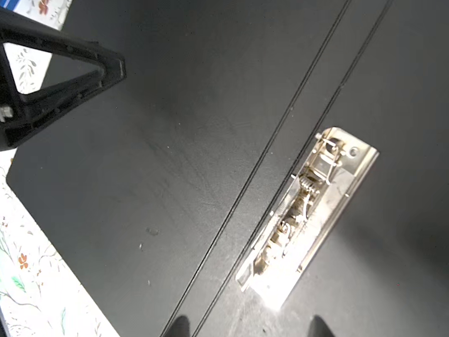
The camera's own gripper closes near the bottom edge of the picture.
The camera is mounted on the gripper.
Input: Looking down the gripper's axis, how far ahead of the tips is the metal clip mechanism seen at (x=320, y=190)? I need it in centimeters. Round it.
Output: 7 cm
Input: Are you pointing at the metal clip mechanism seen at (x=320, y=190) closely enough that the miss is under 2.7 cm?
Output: no
